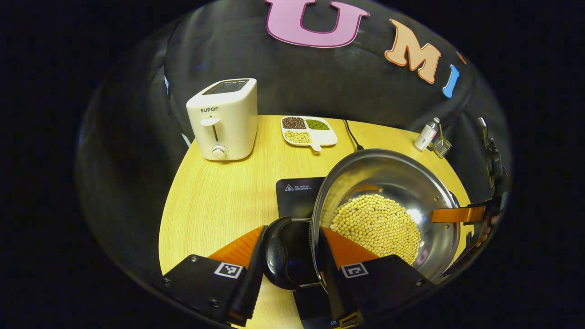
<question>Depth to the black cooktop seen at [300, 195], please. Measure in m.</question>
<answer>0.220</answer>
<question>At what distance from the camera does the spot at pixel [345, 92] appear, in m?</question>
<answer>0.413</answer>
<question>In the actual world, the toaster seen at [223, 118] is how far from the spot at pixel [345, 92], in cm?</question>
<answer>39.9</answer>
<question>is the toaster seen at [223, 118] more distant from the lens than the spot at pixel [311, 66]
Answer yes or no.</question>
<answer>no</answer>
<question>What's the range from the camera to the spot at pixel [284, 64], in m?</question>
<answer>0.323</answer>
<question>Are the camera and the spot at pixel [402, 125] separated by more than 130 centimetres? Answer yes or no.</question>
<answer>no</answer>
